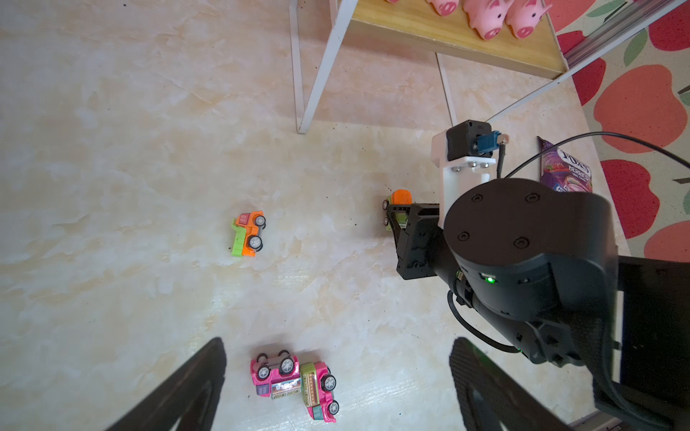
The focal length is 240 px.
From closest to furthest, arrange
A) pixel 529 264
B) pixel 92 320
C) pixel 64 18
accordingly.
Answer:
1. pixel 529 264
2. pixel 92 320
3. pixel 64 18

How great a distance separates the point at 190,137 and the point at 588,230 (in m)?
0.349

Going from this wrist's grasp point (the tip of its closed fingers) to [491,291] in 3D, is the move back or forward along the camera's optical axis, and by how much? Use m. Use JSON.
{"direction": "forward", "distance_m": 0.039}

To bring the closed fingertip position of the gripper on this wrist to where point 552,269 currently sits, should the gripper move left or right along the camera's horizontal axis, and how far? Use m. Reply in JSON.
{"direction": "right", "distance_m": 0.100}

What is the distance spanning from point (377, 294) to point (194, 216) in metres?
0.237

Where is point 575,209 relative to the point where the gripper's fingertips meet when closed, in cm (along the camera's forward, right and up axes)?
(1.7, 11.0, 5.1)

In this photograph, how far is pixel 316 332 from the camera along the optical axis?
0.282 meters

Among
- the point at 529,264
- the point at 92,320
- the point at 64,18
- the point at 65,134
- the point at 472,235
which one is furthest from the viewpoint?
the point at 64,18

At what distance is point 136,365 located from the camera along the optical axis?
8.79 inches

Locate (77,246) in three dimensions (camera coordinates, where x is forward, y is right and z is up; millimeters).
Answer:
(229, -249, -32)

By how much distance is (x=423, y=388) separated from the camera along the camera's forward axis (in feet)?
1.009

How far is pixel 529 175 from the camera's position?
1.572ft

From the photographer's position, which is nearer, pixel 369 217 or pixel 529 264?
pixel 529 264

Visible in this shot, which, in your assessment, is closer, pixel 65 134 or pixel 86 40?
pixel 65 134

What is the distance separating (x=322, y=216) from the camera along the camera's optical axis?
31.7 cm

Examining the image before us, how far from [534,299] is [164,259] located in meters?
0.309

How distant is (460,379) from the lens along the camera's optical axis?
0.091 m

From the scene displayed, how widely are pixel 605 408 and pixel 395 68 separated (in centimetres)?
44.9

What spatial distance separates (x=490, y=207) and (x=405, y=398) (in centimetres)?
26.8

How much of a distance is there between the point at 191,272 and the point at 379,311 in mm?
224

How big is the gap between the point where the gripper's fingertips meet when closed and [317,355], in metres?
0.212

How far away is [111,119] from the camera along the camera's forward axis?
26.3cm

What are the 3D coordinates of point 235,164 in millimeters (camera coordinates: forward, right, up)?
(296, -128, 52)

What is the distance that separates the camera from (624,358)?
0.132m

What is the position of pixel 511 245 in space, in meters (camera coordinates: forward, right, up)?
(0.121, 0.086, -0.016)

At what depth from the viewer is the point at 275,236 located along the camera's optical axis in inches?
11.47

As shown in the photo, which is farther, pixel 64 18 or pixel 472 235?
pixel 64 18
